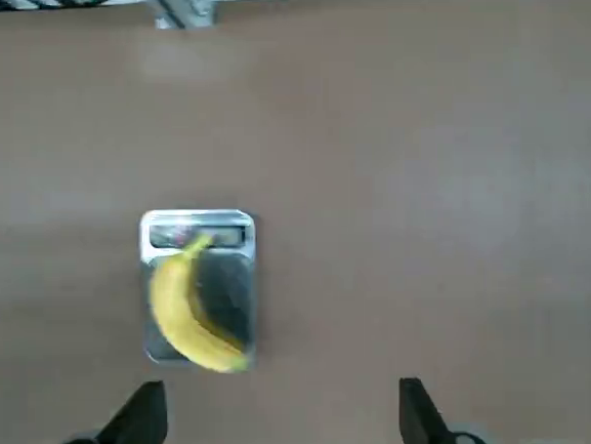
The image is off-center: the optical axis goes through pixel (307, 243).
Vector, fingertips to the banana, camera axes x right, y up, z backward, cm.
(-11.3, -6.8, -32.4)
